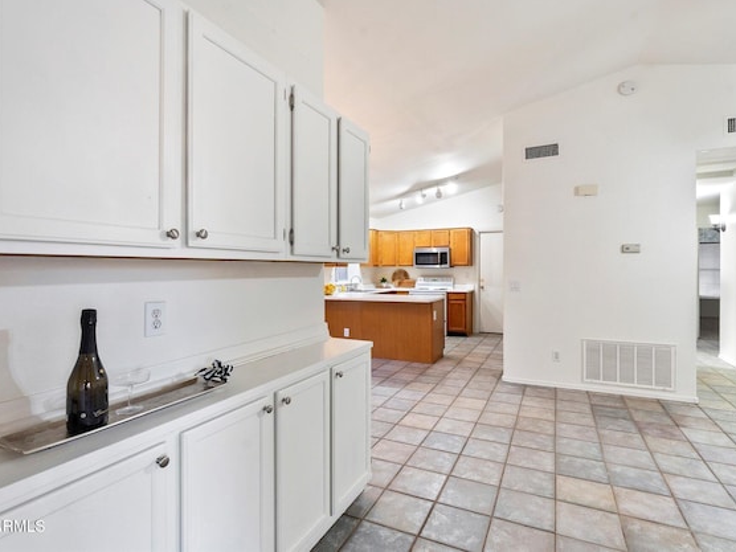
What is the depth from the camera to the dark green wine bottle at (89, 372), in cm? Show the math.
Edge pixels: (87, 308), (87, 431)
Real span across the line of sight: about 32.5 cm
Span in pixels = 431 - 308 = 123 px
Focal length: about 380 px
Distance from the camera = focal length * real span / span in pixels = 380 * 32.5 / 123 = 100.4 cm
